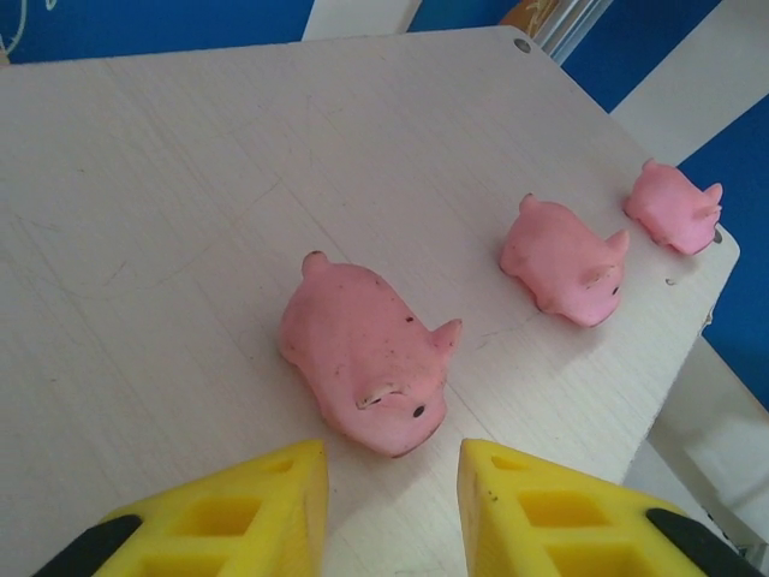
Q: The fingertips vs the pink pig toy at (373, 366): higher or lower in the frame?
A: The fingertips are lower in the frame.
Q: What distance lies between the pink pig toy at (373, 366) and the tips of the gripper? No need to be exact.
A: 2 centimetres away.
